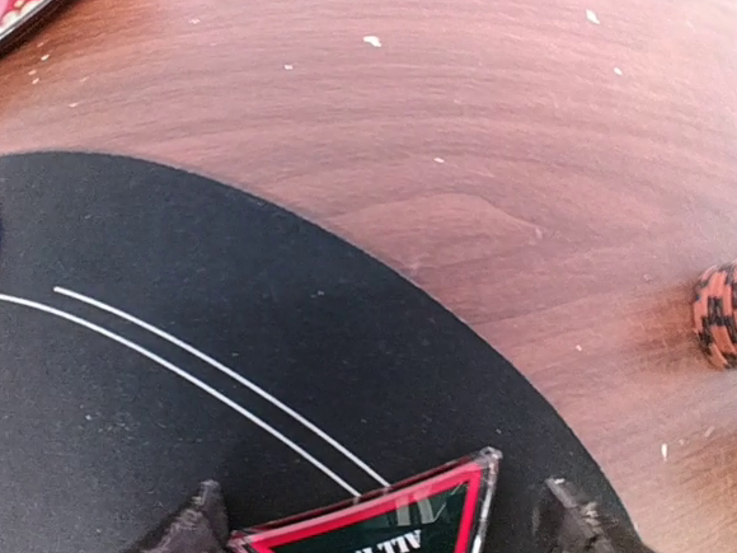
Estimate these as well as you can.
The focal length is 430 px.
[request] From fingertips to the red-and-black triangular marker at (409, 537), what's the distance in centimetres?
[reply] Roughly 0.9cm
